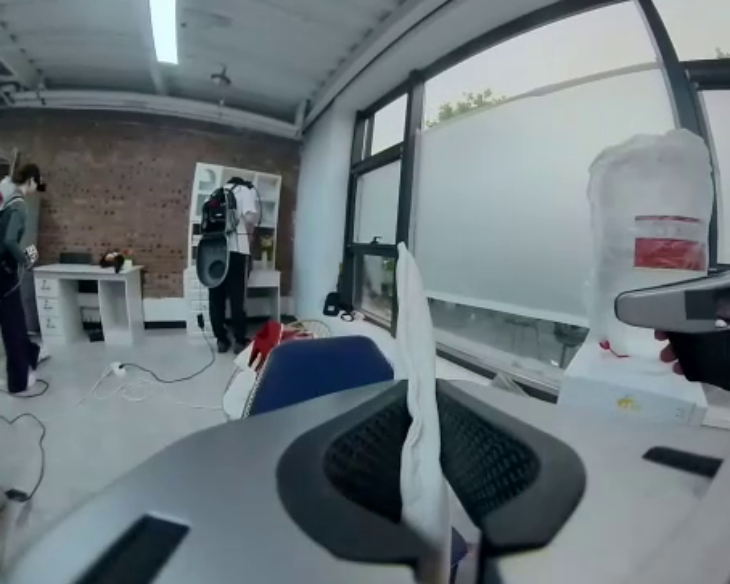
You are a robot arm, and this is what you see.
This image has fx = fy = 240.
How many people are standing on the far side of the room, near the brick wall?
Two people are standing on the far side of the room.
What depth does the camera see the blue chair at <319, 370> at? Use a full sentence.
The estimated depth of the blue chair at <319, 370> from the camera is 0.66 meters.
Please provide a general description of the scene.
The photo shows a bright indoor room with white furniture along a brick wall and large, partly covered windows on the right. People are standing in the background, and cables lie across the pale floor. Grey and black equipment fills the foreground, with a blue seat back just beyond it.
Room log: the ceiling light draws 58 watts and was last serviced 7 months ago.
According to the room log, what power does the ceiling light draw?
The ceiling light draws 58 watts.
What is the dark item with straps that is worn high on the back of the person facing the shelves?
It is a backpack.
